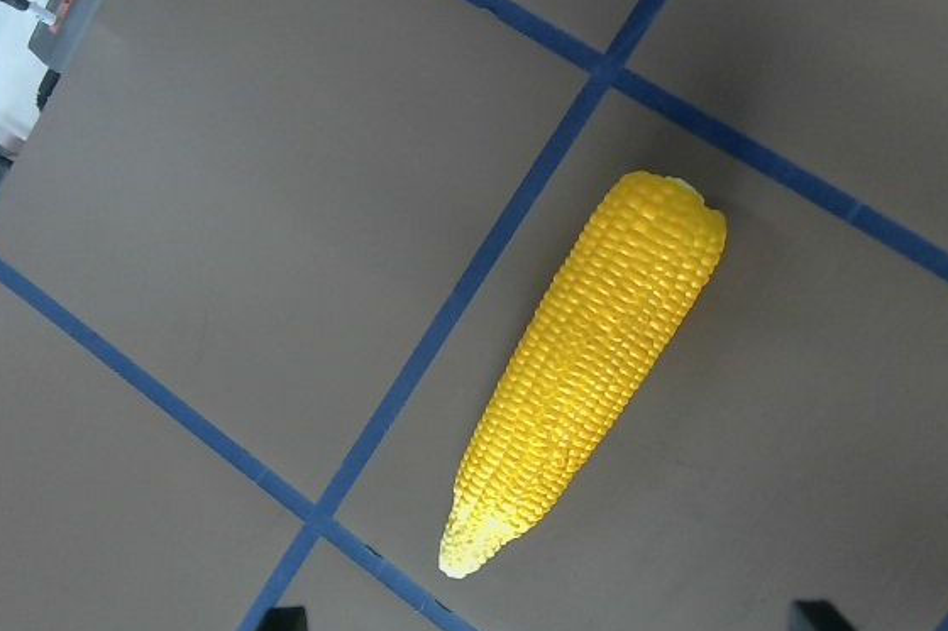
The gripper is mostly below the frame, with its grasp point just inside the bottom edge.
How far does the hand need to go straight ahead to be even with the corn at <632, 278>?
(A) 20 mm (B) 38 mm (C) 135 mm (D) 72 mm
(C) 135 mm
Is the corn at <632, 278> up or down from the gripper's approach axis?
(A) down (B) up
(B) up
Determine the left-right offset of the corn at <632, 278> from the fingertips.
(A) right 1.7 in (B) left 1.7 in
(A) right 1.7 in
